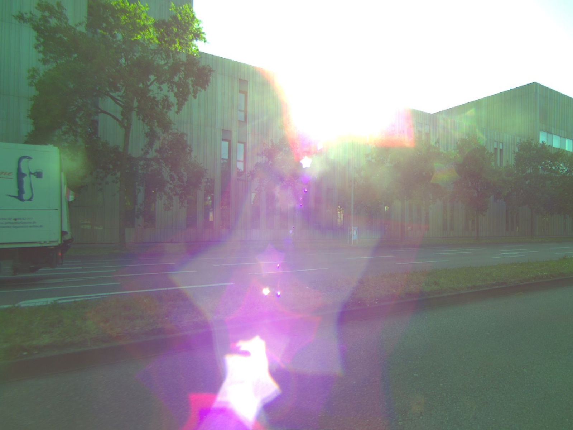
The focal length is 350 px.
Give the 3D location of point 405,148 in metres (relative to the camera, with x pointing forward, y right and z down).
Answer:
(24.87, 8.45, -4.51)

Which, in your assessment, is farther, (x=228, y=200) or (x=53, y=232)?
(x=228, y=200)

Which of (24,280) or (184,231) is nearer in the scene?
(24,280)

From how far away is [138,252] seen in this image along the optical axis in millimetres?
16836

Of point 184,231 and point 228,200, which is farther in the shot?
point 228,200

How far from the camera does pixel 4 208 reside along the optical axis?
292 inches

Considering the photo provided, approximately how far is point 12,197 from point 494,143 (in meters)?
51.9

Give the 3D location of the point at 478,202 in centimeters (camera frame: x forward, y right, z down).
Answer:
(3093, 1706, -101)

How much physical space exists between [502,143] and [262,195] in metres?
37.2

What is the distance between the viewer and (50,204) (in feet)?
25.6

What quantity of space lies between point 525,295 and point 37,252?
10.5 meters

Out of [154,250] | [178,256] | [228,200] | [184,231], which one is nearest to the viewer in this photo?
[178,256]

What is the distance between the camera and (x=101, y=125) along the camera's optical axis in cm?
2340

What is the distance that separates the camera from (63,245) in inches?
319

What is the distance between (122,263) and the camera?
40.4 ft

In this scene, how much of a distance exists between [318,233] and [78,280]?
81.6ft

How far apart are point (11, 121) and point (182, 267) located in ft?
58.3

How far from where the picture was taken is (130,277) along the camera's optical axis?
875cm

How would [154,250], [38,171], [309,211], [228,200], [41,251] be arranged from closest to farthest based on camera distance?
[38,171] → [41,251] → [154,250] → [228,200] → [309,211]

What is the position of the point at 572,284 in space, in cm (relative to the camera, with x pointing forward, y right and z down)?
(805, 667, 156)

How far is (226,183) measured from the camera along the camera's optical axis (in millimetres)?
27608

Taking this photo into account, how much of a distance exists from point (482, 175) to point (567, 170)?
2195 cm

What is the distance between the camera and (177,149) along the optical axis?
16.1 metres
